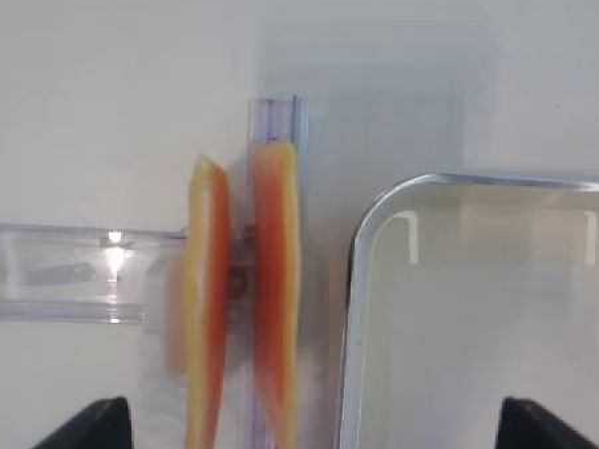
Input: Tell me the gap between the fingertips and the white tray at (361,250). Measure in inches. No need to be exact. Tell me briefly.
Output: My estimate: 5 in.
